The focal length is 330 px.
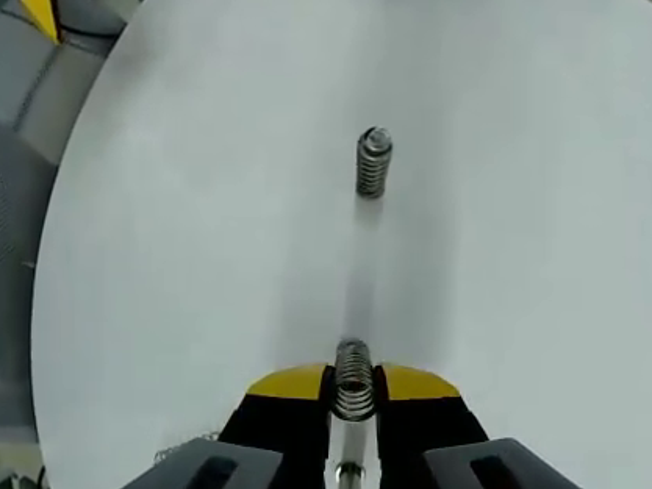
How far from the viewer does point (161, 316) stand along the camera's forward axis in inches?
7.23

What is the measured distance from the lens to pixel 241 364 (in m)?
0.175

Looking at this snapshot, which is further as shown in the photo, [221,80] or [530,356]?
[221,80]

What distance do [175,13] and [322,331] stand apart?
0.319 metres

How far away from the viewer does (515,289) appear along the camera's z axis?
17.1 centimetres

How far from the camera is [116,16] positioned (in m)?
0.247

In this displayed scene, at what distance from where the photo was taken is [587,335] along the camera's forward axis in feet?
0.525

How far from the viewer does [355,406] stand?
0.102 metres

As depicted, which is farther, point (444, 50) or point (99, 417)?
point (444, 50)

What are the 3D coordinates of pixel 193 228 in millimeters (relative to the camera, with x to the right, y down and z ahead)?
(-82, -9, 194)

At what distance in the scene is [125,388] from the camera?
17.6 cm

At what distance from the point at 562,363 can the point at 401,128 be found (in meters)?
0.184

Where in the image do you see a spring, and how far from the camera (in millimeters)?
[355,397], 106 millimeters

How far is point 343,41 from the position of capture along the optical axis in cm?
21.7

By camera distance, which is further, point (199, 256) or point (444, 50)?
point (444, 50)

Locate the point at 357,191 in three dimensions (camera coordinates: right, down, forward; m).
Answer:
(0.018, -0.031, 0.189)

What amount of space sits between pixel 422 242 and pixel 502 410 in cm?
11.3

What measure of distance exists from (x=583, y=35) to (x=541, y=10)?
5.3 centimetres
